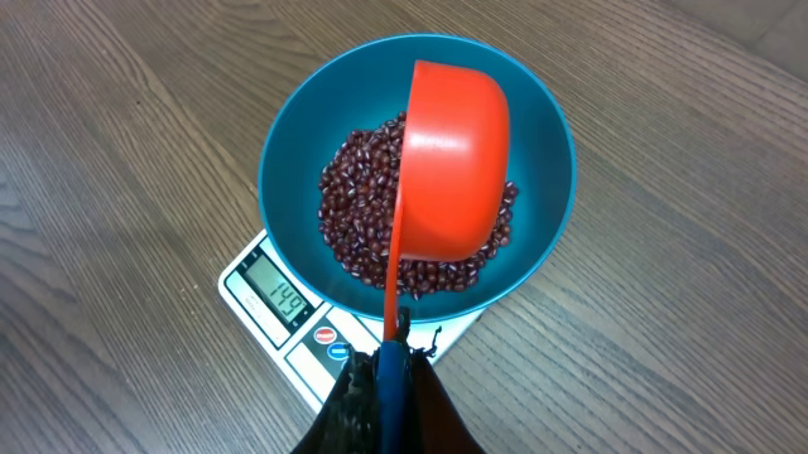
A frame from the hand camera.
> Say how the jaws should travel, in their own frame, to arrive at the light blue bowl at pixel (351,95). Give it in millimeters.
Left: 33 mm, up: 38 mm, forward: 204 mm.
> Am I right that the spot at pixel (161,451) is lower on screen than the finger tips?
Yes.
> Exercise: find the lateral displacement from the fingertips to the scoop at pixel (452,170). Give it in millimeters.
Right: 16 mm.
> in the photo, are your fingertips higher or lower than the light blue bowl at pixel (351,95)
Lower.
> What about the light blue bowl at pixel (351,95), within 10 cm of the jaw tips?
No.
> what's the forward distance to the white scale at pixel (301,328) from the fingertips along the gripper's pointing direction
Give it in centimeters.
15.3 cm.
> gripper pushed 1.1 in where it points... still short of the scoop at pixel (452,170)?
Yes.
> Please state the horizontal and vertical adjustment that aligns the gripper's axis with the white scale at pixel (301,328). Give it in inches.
Left: 2.7 in, down: 4.3 in.
